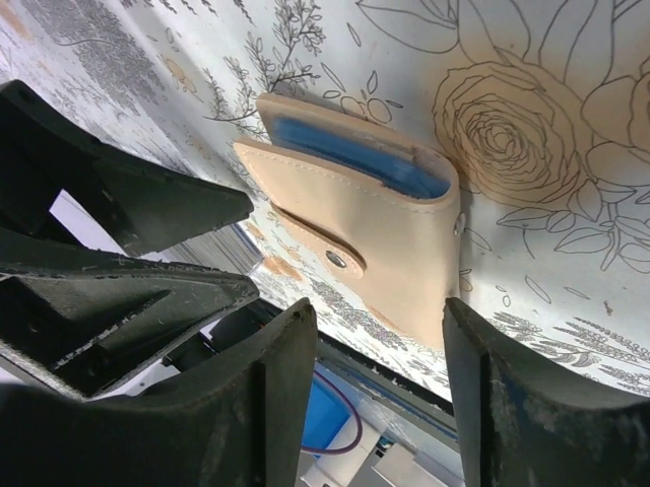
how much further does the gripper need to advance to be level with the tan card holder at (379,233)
1.0 cm.
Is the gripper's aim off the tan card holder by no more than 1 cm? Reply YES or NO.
NO.
